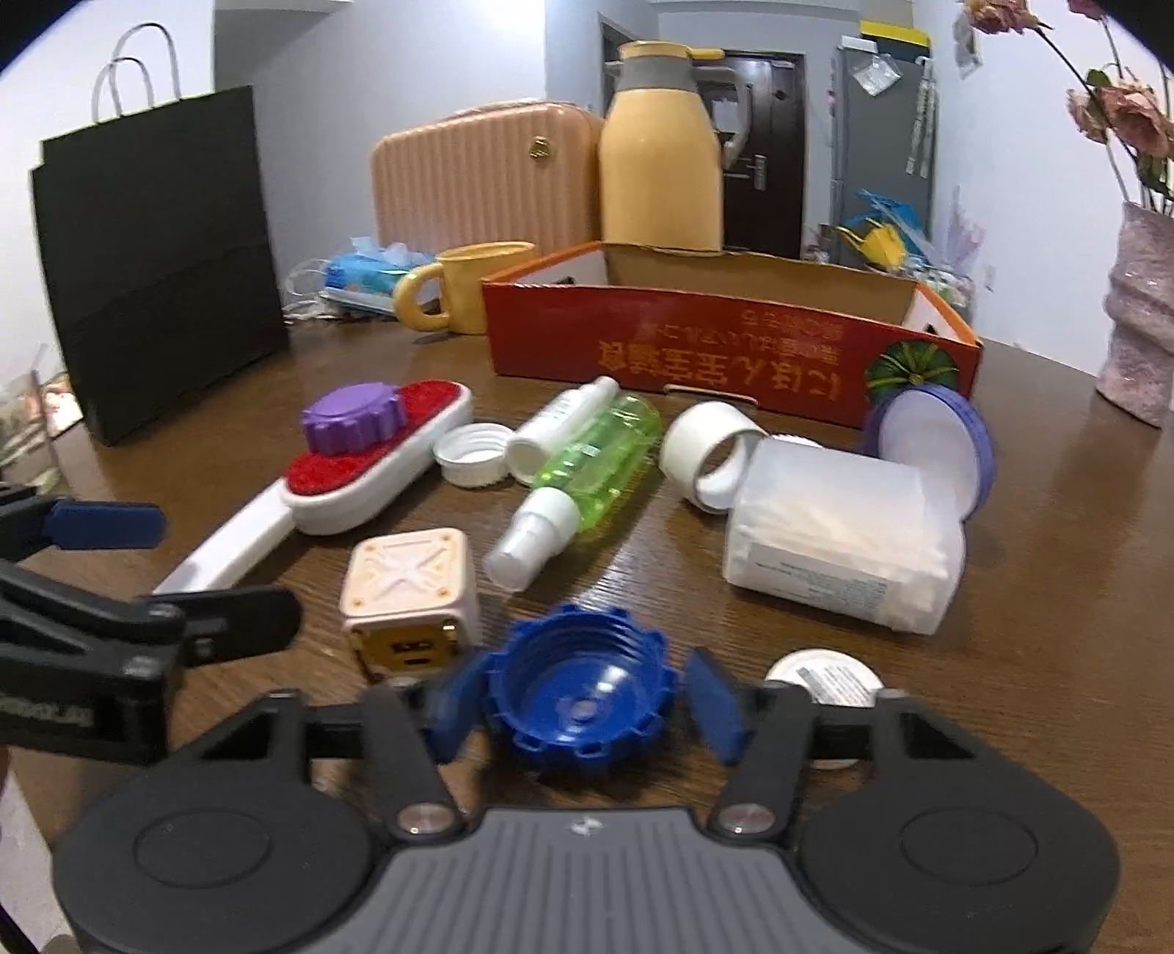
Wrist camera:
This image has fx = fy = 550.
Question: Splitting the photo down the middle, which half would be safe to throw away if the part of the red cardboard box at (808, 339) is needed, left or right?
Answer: Left.

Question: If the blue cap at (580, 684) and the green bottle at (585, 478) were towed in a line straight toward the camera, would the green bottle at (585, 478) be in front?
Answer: No.

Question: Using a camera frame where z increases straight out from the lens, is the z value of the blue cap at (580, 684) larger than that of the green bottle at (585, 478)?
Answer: No.

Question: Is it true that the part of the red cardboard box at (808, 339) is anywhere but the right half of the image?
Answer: No.

